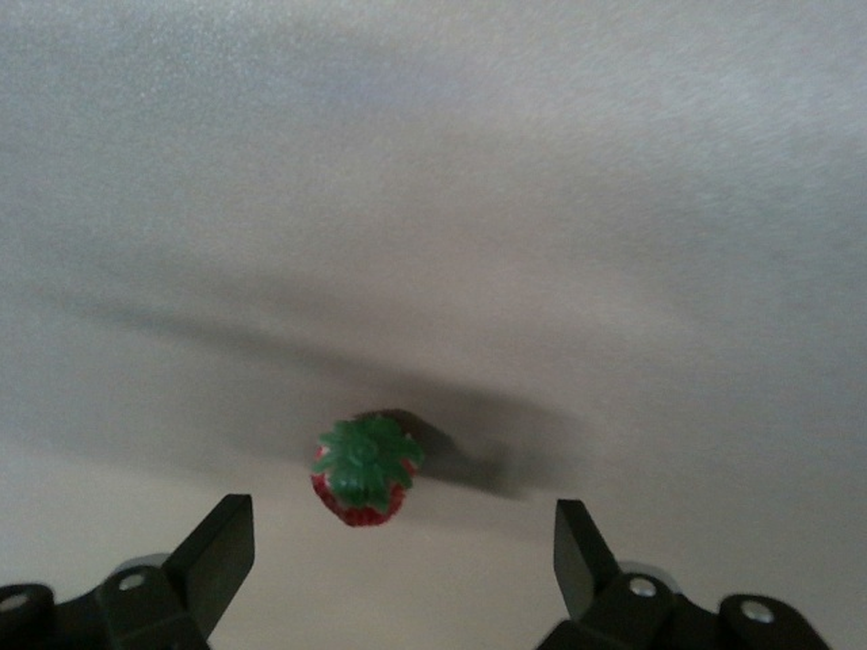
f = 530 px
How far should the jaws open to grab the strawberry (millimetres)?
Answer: 32
